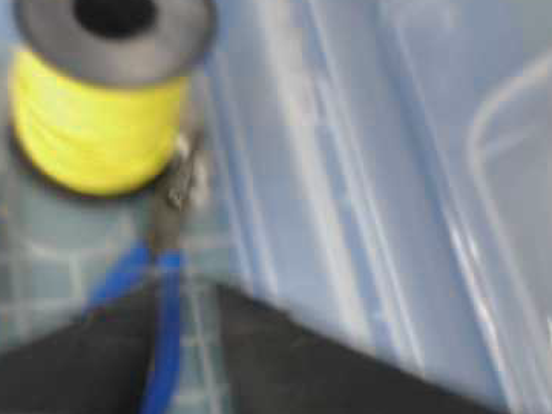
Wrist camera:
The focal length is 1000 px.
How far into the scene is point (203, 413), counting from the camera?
~39.8 centimetres
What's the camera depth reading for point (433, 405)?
~11.0 centimetres
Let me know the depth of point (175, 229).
~44.1 centimetres
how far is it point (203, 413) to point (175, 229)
~8.6 centimetres
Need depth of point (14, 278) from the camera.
~41.9 centimetres
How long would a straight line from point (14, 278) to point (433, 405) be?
~33.5 centimetres
